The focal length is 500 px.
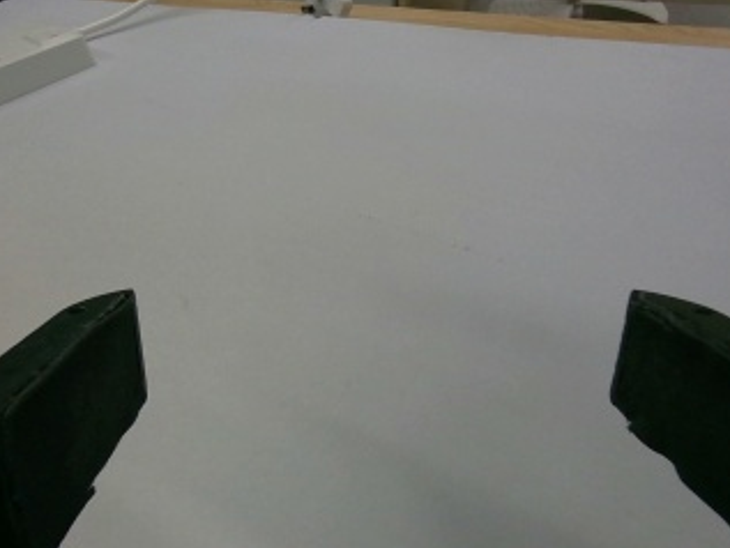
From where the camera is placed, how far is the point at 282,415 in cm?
16.2

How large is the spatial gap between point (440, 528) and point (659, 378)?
0.08 metres

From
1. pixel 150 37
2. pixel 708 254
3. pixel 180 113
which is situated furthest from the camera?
pixel 150 37

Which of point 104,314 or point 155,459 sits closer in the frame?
point 104,314

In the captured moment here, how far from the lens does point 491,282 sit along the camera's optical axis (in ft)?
0.65

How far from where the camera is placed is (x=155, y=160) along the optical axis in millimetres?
280

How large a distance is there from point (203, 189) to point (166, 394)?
4.82 inches

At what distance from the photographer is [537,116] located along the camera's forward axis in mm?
283

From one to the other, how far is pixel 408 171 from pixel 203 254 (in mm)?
109

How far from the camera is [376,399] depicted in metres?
0.17

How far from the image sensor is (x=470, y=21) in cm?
41.0

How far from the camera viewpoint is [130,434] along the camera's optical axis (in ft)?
0.52

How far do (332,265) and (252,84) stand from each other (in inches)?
7.70

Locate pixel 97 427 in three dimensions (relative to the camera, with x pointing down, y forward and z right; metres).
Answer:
(0.024, 0.076, -0.042)

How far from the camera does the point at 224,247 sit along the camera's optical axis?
22.2cm

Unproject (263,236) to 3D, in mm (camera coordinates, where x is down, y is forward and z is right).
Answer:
(-17, 227, -47)

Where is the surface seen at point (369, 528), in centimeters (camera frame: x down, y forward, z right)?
(6.9, 13.6, 0.1)

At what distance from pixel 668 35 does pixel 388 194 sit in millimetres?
264

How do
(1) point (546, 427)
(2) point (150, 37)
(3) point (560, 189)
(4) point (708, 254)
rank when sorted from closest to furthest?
1. (1) point (546, 427)
2. (4) point (708, 254)
3. (3) point (560, 189)
4. (2) point (150, 37)

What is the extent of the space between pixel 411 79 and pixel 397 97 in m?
0.03

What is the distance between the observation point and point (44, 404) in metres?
0.06

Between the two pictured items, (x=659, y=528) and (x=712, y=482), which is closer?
(x=712, y=482)
